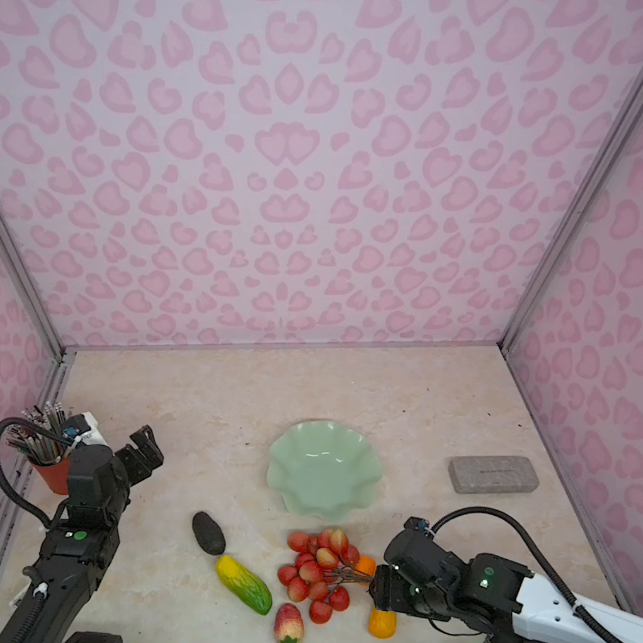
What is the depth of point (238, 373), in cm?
118.3
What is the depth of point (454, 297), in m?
1.161
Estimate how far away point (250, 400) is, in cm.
112.9
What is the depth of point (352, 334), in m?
1.252
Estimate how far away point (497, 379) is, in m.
1.183
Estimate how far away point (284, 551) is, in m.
0.887
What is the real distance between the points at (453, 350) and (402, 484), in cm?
44.6
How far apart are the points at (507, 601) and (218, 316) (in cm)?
87.3
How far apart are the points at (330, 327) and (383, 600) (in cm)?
69.1
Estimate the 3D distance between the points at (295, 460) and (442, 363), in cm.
49.9
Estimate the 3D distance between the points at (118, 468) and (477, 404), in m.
0.862
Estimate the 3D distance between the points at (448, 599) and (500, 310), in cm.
82.9
